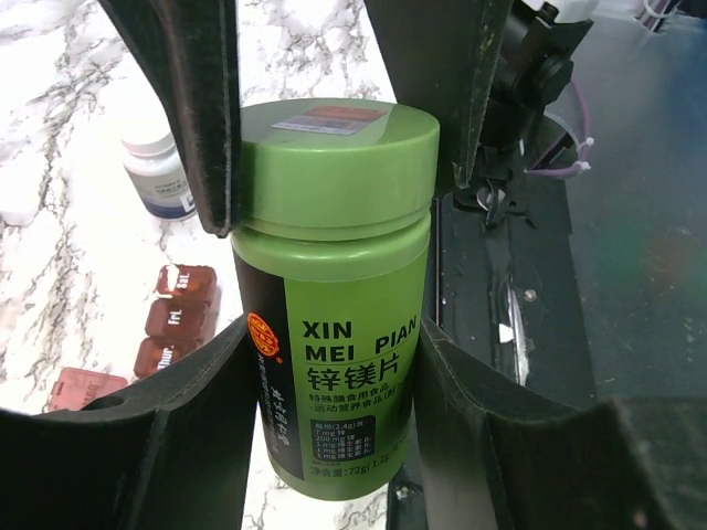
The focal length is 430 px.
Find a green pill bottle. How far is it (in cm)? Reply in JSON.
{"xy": [329, 240], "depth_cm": 8.4}
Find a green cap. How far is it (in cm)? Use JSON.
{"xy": [337, 170], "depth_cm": 7.7}
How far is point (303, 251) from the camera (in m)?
0.09
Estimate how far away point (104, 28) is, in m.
0.46
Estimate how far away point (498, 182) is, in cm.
41.6
